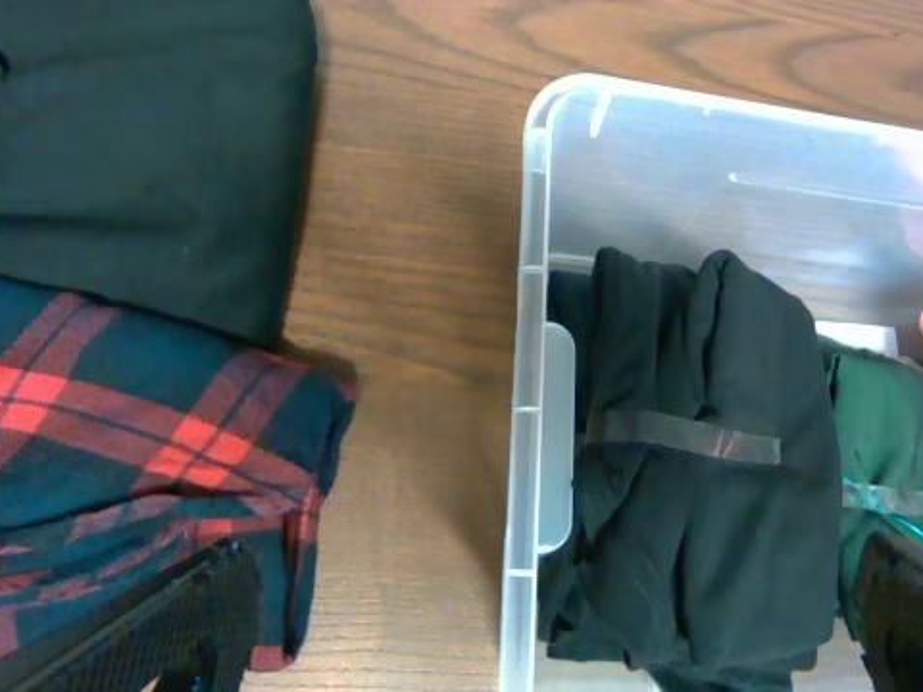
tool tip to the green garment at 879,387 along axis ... 19.9 cm
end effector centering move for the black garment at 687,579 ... right 5.4 cm, down 11.0 cm
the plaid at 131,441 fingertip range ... 23.3 cm
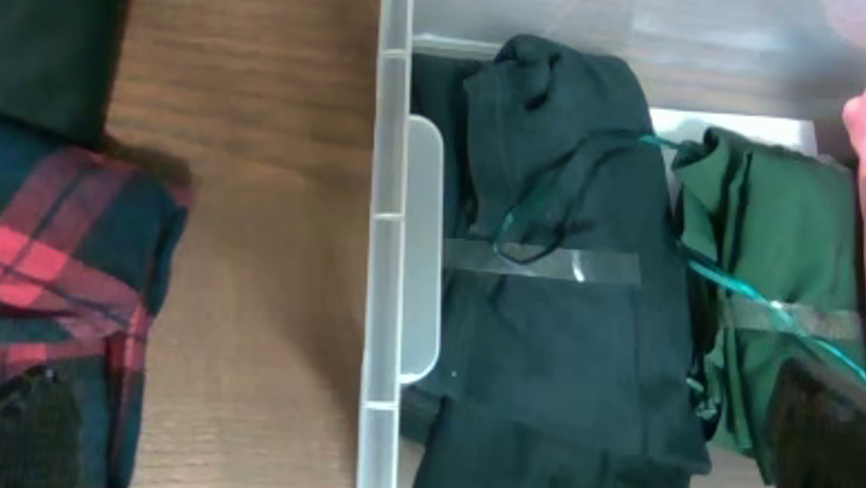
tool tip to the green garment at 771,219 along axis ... 18.9 cm
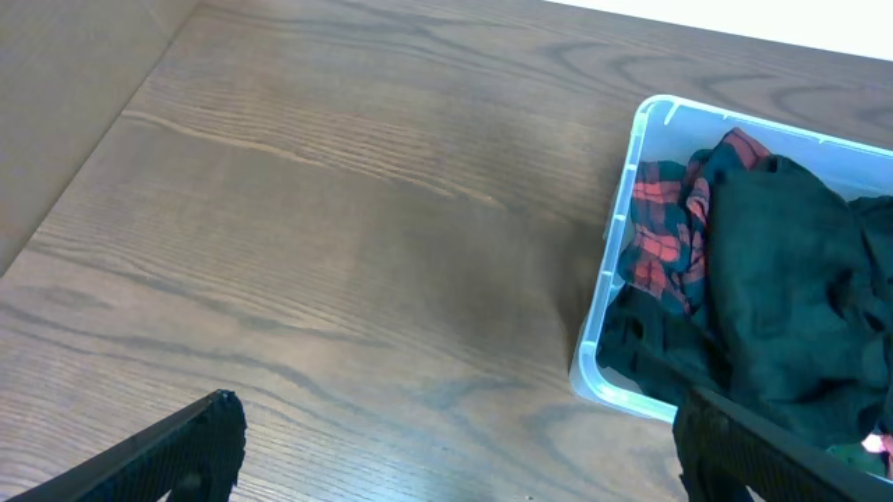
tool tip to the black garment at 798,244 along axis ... 22.6 cm
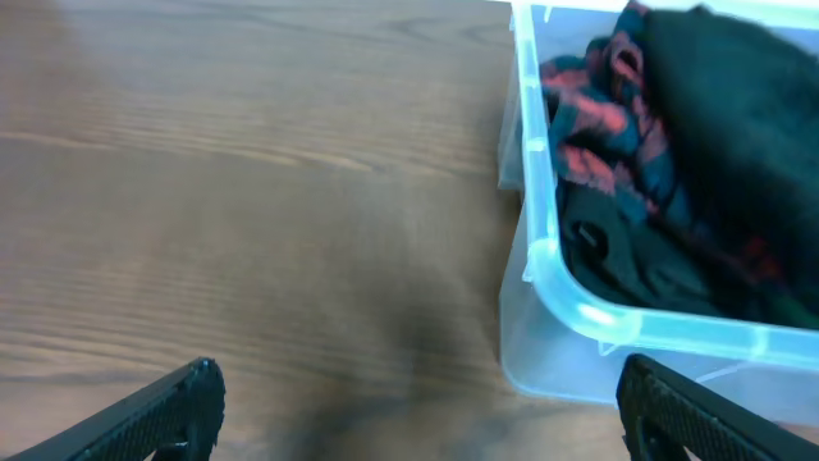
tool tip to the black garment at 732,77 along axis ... 14.1 cm
